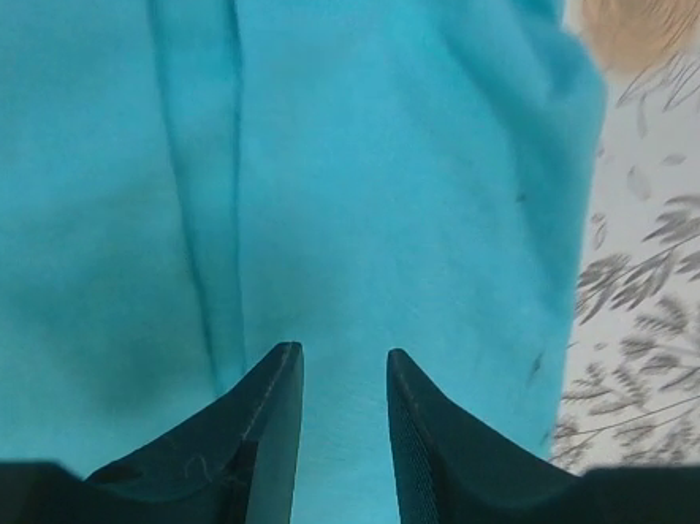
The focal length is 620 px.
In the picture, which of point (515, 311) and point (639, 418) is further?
point (639, 418)

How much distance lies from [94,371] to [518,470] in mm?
126

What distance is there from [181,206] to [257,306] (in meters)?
0.03

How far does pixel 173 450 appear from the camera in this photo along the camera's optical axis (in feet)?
0.27

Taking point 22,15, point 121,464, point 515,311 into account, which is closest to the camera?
point 121,464

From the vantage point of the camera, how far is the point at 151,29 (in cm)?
13.3

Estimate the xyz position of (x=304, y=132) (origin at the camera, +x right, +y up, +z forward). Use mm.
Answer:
(-11, 31, 149)

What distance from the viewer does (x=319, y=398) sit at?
0.18m

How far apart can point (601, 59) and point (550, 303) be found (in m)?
0.07

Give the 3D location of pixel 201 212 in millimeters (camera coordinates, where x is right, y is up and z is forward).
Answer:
(-37, 12, 154)

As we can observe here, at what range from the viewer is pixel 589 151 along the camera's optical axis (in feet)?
0.57

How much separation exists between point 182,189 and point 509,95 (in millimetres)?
84

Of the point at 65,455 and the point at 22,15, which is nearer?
the point at 22,15

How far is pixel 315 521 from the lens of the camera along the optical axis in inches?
8.09

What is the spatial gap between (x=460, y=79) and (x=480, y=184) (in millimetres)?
29

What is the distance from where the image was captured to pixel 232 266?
0.530ft

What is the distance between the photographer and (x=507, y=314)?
19.5cm

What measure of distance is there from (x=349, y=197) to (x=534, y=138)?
0.05 metres

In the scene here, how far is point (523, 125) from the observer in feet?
0.53

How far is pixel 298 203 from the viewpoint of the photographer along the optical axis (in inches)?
6.17

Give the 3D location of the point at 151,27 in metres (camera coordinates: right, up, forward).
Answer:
(-0.042, 0.050, 0.132)

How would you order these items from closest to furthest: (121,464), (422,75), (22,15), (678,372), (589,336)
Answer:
1. (121,464)
2. (22,15)
3. (422,75)
4. (589,336)
5. (678,372)

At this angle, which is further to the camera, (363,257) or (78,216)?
(363,257)
